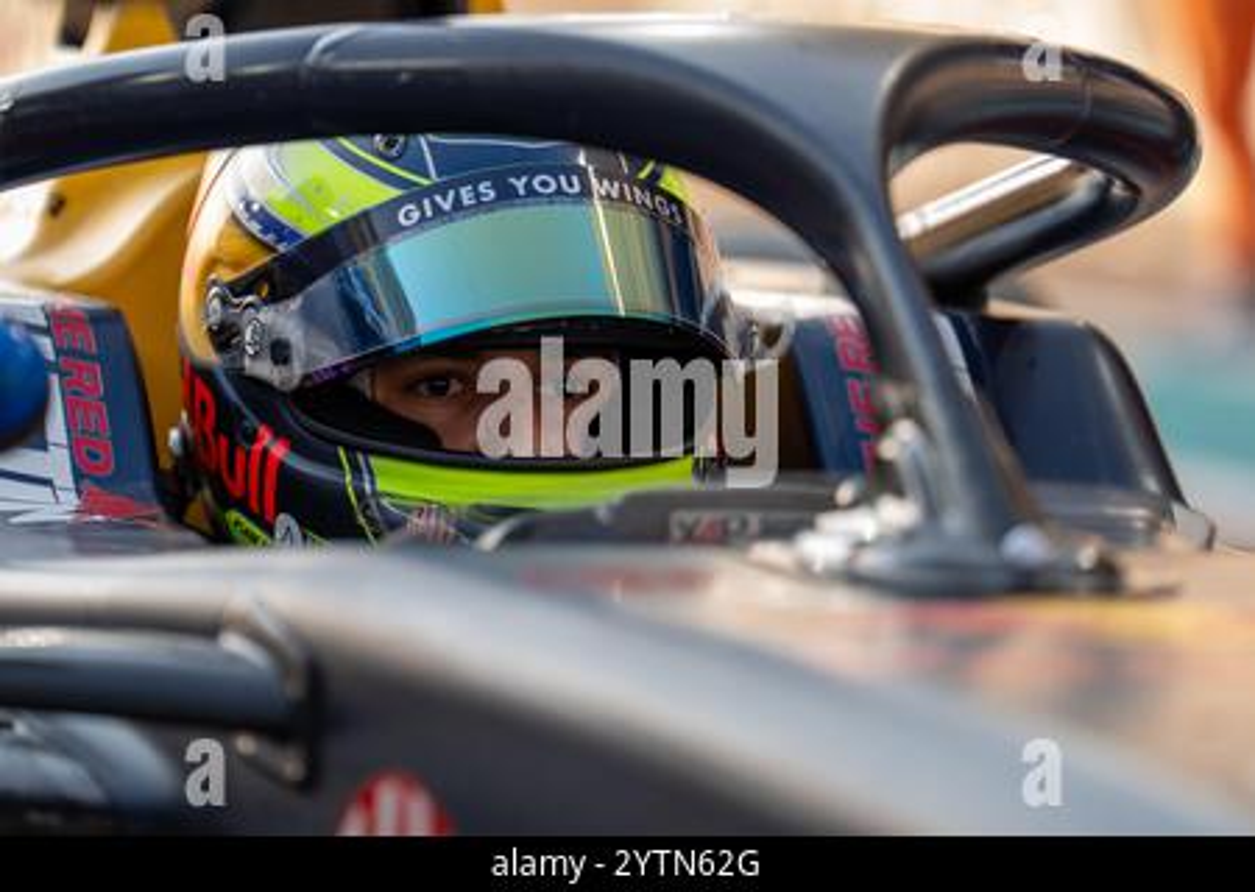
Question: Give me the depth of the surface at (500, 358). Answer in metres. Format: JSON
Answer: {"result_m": 2.01}

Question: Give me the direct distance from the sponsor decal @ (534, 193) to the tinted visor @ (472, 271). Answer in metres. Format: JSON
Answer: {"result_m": 0.06}

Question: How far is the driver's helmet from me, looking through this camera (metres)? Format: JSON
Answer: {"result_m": 1.98}

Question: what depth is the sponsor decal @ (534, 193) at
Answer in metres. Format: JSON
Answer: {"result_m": 2.01}

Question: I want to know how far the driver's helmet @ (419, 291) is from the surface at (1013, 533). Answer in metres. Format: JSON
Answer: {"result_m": 0.56}

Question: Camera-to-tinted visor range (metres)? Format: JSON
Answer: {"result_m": 1.98}

